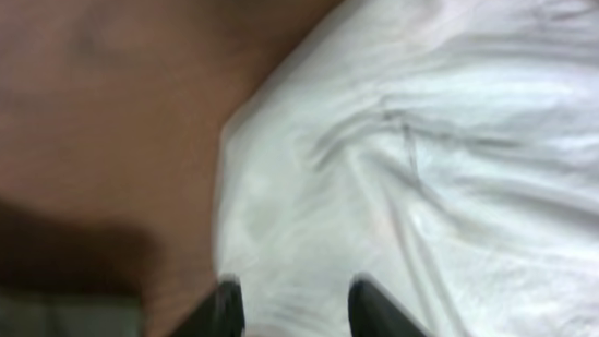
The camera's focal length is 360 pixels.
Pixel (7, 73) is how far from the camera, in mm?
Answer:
Roughly 252 millimeters
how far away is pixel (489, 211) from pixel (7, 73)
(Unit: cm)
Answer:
Roughly 35.5 centimeters
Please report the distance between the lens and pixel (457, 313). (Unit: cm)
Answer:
Roughly 24.6 centimeters
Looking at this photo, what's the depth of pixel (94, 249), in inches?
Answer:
Roughly 10.1 inches
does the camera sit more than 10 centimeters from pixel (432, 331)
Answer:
Yes
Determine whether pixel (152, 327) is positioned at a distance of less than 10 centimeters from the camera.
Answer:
No
